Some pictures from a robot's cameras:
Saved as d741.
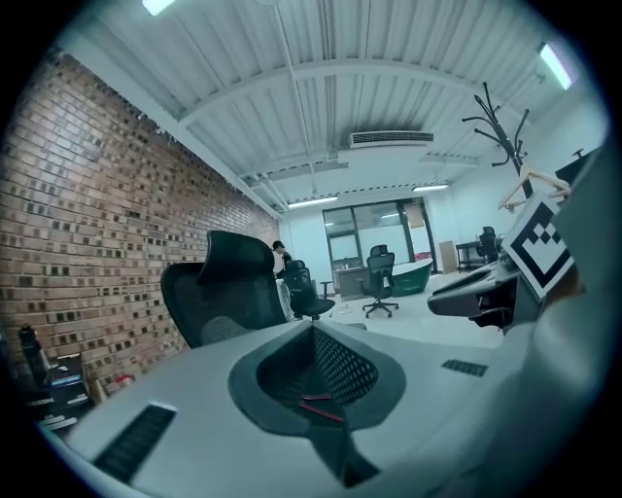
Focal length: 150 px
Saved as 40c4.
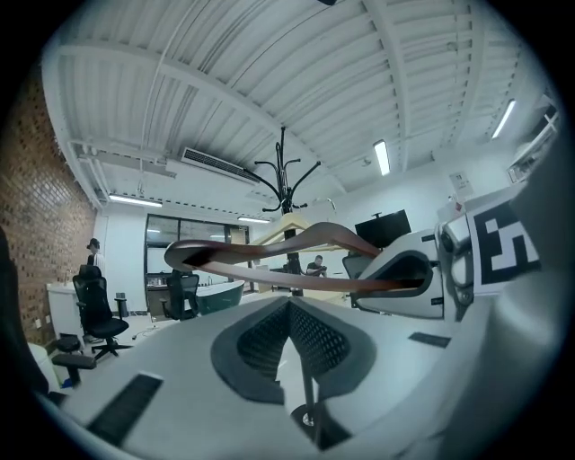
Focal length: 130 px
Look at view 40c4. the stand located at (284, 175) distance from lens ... 1.1 m
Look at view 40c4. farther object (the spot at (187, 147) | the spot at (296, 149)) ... The spot at (296, 149)
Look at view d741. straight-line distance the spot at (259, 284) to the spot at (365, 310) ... 4.0 m
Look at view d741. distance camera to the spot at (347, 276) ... 5.4 m
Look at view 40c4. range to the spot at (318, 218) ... 7.2 m
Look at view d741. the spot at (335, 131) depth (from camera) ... 3.1 m
